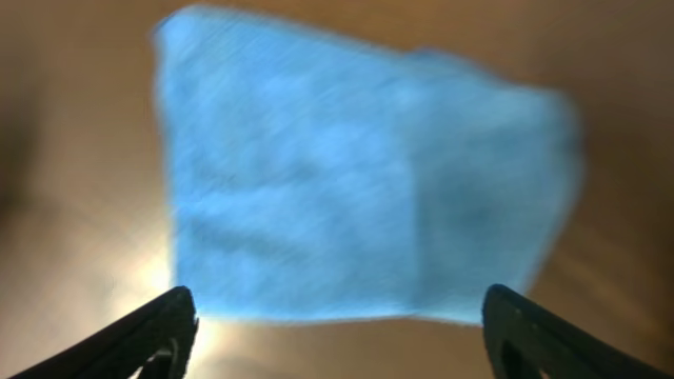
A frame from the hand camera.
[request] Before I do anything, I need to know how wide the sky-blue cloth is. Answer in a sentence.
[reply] The sky-blue cloth measures 214 mm across.
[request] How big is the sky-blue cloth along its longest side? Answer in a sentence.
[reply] From one end to the other, the sky-blue cloth is roughly 326 mm.
